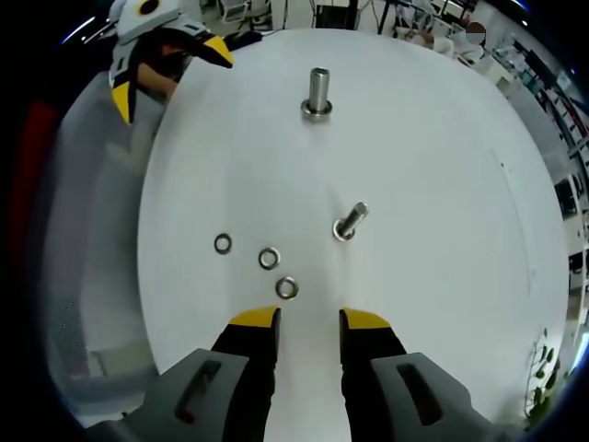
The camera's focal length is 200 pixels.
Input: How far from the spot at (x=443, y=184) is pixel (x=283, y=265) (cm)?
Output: The distance from pixel (x=283, y=265) to the spot at (x=443, y=184) is 20.4 cm.
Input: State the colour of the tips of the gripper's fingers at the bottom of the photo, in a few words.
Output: Yellow
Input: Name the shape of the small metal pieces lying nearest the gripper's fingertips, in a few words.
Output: Small rings
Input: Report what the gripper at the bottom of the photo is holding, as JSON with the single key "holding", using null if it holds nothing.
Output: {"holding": null}
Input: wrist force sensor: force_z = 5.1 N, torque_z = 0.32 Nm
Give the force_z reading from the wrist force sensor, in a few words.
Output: 5.1 N
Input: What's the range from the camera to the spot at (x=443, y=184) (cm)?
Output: The distance from the camera to the spot at (x=443, y=184) is 18.6 cm.
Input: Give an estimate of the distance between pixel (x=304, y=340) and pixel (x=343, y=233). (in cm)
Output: The distance of pixel (x=304, y=340) from pixel (x=343, y=233) is about 9.8 cm.
